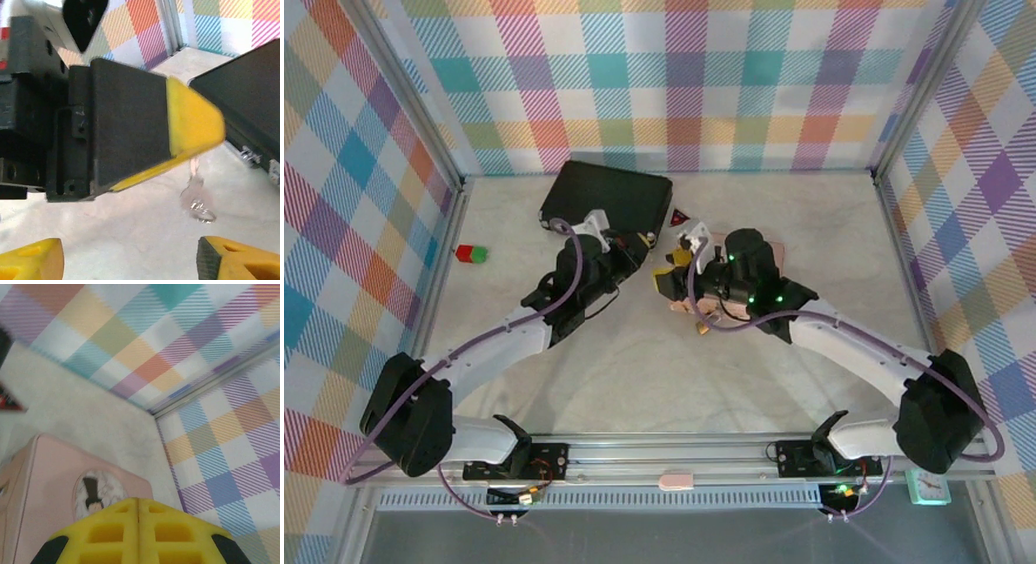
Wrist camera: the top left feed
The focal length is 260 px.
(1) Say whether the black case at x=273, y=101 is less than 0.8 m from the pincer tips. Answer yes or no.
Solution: yes
